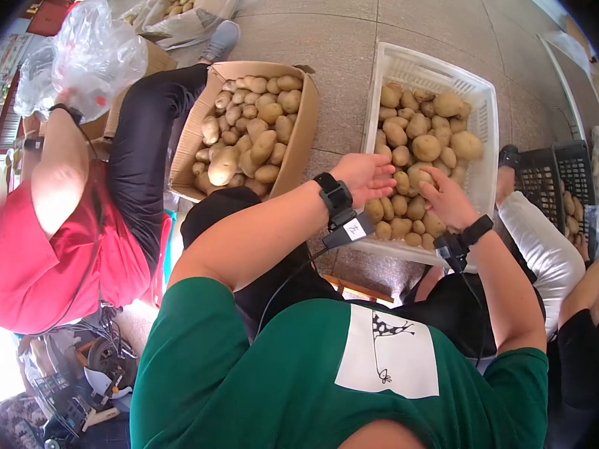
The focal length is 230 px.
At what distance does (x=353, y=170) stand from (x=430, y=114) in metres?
0.429

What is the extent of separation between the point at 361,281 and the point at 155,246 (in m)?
0.601

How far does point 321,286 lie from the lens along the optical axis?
42.4 centimetres

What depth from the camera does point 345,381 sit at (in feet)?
0.615

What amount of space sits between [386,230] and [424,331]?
0.821 feet

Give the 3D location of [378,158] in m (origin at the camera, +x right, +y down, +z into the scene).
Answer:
(0.119, -0.100, 0.321)

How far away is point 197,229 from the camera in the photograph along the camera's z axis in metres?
0.342

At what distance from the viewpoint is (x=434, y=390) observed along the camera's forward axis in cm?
16.0

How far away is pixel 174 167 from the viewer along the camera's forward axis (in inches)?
22.04

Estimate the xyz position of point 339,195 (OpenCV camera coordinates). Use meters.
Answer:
(0.050, -0.035, 0.281)

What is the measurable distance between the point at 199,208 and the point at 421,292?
58.8 cm

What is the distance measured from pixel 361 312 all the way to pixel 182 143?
0.597m

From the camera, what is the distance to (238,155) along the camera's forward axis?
0.559 metres

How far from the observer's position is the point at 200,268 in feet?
0.824

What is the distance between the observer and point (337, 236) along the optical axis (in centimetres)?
29.8

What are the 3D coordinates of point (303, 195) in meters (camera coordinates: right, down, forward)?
(0.005, -0.036, 0.287)

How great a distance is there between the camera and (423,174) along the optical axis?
0.371 meters

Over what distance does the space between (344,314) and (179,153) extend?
0.577 meters
